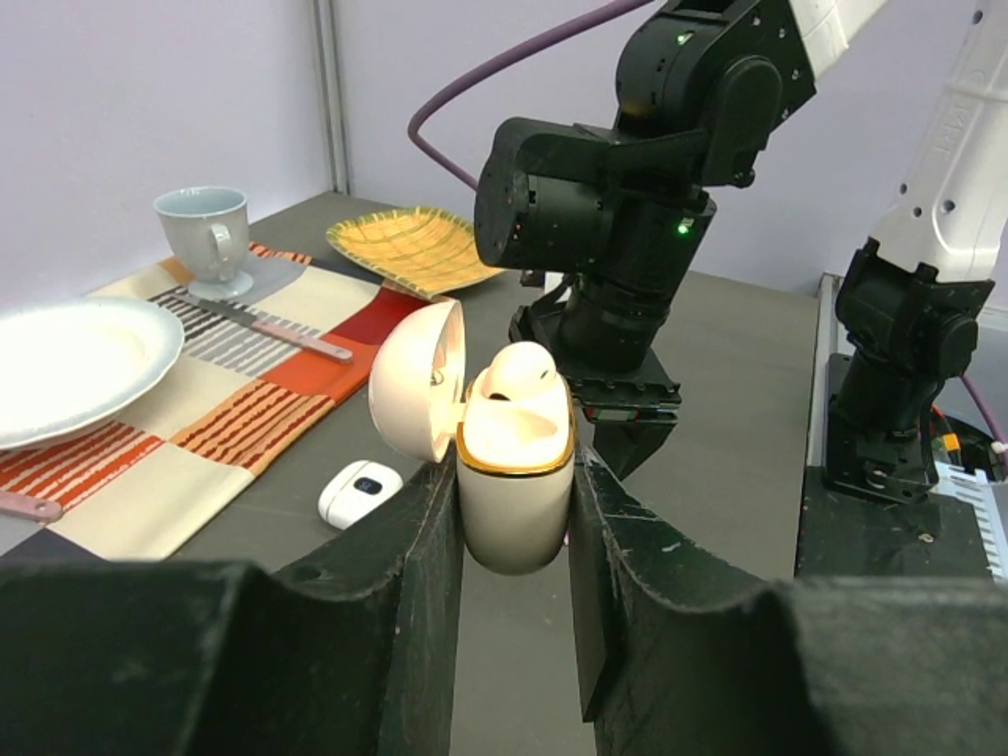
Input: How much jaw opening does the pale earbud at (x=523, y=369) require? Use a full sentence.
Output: To fit around the pale earbud at (x=523, y=369), the fingers should spread 1.5 centimeters.
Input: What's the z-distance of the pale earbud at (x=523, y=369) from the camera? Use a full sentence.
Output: The range from the camera to the pale earbud at (x=523, y=369) is 13.3 centimeters.
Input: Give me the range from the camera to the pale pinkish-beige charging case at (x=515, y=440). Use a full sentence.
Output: The pale pinkish-beige charging case at (x=515, y=440) lies at roughly 11.3 centimeters from the camera.
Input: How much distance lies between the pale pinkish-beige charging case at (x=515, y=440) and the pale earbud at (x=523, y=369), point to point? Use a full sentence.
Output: The distance from the pale pinkish-beige charging case at (x=515, y=440) to the pale earbud at (x=523, y=369) is 2.4 centimeters.
